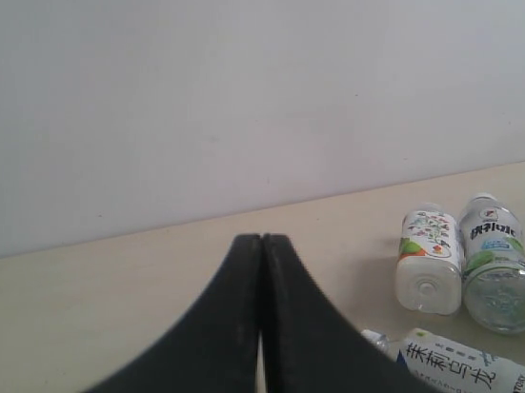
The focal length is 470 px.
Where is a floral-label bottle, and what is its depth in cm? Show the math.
Position in the image: (429, 254)
Edge pixels: (399, 258), (463, 261)
Size in pixels = sqrt((463 - 399)^2 + (261 - 258)^2) = 64 px
True size: about 6.3 cm
Distance = focal length * true size / size in pixels = 470 * 6.3 / 64 = 46.3 cm
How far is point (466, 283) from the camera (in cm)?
45.2
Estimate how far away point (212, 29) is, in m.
0.64
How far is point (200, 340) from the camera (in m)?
0.07
